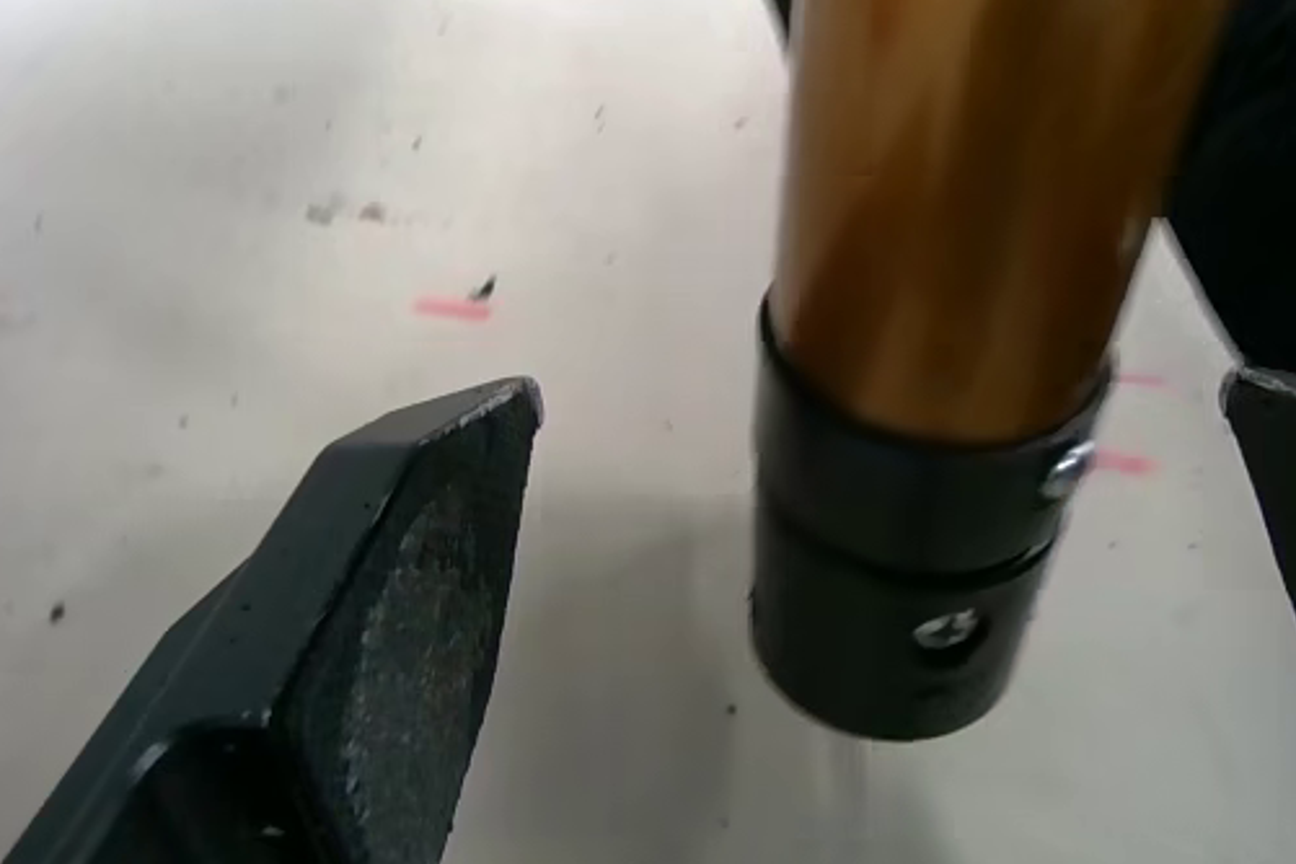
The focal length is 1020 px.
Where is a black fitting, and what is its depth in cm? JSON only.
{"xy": [901, 547], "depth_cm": 7.8}
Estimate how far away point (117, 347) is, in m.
0.14
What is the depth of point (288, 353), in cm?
13.9
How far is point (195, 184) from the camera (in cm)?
16.3
